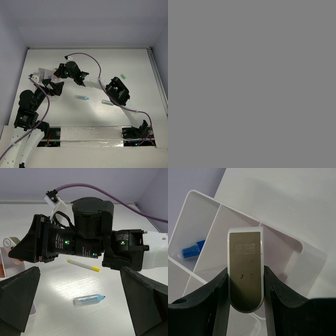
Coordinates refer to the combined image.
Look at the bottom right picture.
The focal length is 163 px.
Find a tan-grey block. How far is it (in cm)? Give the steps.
Position in the image: (245, 268)
Edges: (244, 227), (246, 313)
Size in the image = sqrt((246 - 244)^2 + (313 - 227)^2) = 86 px
Real size: about 6.4 cm
Depth = focal length * real size / size in the image = 163 * 6.4 / 86 = 12.1 cm
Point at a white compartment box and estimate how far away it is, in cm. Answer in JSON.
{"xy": [218, 212], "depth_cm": 19.1}
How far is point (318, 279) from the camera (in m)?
0.210
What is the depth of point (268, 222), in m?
0.286
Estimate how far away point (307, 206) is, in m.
0.242
